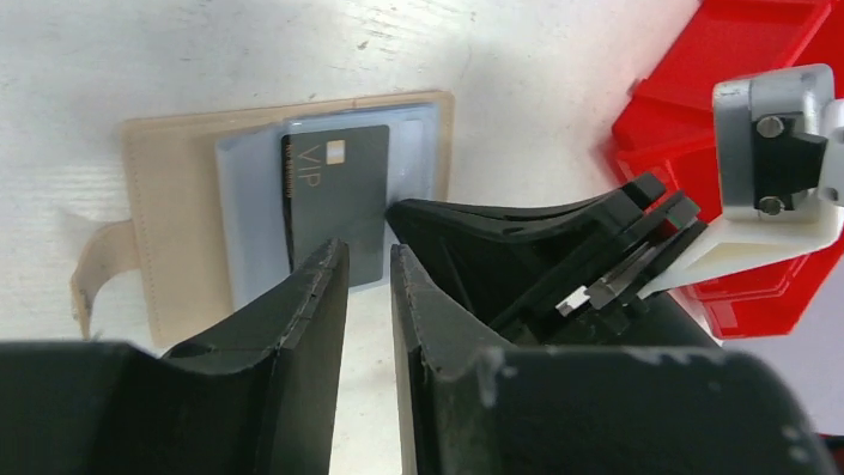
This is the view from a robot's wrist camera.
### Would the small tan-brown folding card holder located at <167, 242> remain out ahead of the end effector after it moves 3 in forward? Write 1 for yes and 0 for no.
0

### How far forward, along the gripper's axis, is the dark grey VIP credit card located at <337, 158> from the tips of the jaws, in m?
About 0.084 m.

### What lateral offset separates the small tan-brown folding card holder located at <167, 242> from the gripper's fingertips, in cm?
8.8 cm to the left.

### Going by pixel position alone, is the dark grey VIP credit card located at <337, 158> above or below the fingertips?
Above.

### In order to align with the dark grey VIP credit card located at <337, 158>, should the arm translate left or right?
Left.

